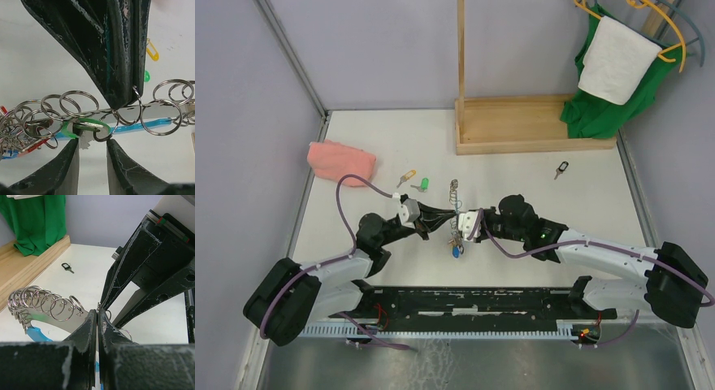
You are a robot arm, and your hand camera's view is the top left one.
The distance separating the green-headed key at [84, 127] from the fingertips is 2 cm.
